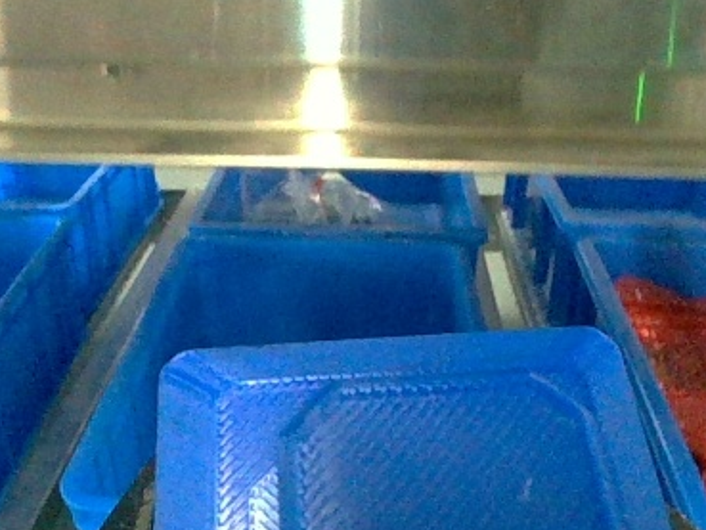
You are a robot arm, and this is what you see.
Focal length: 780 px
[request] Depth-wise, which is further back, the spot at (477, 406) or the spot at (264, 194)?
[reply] The spot at (264, 194).
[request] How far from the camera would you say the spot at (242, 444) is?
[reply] Approx. 66 mm.
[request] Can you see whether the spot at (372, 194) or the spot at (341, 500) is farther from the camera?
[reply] The spot at (372, 194).
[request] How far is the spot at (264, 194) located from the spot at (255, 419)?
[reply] Approx. 1019 mm.
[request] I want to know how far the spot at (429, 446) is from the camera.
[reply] Approx. 68 mm.
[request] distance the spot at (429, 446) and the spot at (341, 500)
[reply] Approx. 9 mm.
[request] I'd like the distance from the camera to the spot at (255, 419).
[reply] Approx. 67 mm.
